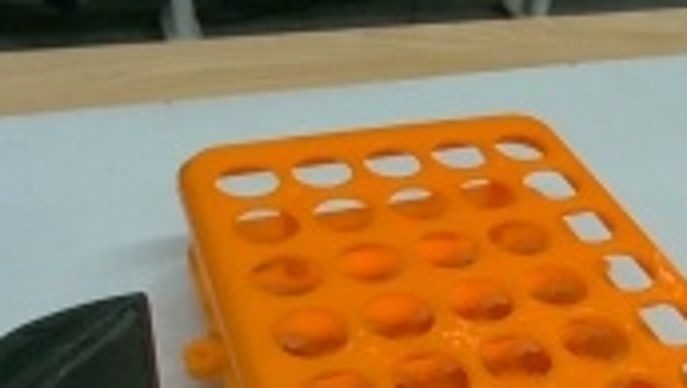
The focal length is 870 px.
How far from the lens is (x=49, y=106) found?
1.407ft

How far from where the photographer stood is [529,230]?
0.253 m

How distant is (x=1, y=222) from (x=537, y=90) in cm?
23.9

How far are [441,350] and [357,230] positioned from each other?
5.6 centimetres

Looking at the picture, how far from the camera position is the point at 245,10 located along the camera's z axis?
1944 mm

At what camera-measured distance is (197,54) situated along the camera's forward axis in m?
0.479

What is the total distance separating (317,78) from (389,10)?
1571 millimetres

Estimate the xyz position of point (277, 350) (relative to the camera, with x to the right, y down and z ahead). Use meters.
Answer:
(-0.015, 0.037, 0.208)

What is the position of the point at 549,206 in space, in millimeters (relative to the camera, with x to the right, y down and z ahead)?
(63, 3, 261)

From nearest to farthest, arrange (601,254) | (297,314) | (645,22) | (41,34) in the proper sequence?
(297,314)
(601,254)
(645,22)
(41,34)

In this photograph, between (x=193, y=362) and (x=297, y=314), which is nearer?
(x=297, y=314)

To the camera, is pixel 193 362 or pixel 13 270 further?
pixel 13 270

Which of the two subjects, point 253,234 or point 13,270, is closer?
point 253,234

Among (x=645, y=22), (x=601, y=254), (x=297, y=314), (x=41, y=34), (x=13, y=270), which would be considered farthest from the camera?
(x=41, y=34)

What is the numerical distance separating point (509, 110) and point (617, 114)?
0.175ft

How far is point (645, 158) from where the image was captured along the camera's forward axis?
37.5 cm

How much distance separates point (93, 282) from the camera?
0.301 metres

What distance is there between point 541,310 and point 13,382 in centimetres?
16.8

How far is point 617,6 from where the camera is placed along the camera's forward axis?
83.44 inches

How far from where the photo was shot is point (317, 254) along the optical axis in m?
0.238

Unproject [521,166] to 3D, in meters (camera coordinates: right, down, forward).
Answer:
(0.058, -0.009, 0.279)

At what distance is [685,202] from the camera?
13.74 inches

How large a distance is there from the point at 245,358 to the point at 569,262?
0.093 metres
